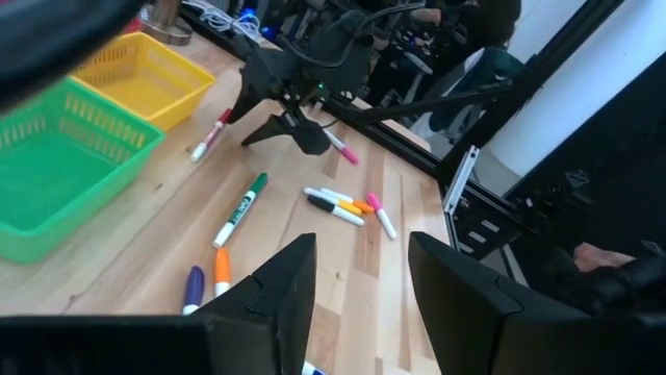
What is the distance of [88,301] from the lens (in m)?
0.242

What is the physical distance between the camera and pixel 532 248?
2.645 metres

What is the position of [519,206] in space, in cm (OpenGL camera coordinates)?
(44.3, -3.8, -80.4)

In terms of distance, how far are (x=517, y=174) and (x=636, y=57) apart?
129.4 centimetres

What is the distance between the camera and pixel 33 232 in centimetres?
20.9

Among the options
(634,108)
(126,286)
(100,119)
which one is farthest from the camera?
(634,108)

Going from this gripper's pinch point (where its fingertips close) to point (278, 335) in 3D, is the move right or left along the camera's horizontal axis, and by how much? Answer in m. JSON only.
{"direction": "left", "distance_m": 0.020}

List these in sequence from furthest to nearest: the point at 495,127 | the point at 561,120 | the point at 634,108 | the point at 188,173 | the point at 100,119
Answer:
1. the point at 561,120
2. the point at 634,108
3. the point at 495,127
4. the point at 188,173
5. the point at 100,119

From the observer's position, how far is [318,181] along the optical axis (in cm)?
50.5

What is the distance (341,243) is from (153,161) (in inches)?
9.39

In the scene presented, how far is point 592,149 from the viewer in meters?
2.498

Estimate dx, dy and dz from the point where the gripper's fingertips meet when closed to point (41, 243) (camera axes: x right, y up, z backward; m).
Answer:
(-0.213, -0.017, -0.121)

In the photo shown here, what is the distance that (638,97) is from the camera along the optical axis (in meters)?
2.339

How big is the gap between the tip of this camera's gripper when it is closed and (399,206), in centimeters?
47.8

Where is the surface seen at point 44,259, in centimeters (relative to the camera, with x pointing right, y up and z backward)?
(-21.5, -5.1, -24.6)

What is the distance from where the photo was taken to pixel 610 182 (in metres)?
2.217

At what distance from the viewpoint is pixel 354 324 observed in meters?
0.353

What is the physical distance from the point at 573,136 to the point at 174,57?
3.184m

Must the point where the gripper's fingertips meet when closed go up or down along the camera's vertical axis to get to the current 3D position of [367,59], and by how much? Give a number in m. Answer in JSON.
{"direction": "up", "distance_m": 0.157}

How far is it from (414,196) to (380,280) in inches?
10.12

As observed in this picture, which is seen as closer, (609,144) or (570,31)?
(570,31)

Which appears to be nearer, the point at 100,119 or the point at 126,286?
the point at 126,286

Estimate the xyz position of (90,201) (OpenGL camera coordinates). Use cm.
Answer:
(-19.0, -0.8, -25.9)

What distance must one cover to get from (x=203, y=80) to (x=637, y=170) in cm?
264.7

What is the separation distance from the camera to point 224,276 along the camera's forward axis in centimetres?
30.1

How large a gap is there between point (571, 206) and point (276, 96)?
684mm

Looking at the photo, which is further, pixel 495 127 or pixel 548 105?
pixel 548 105
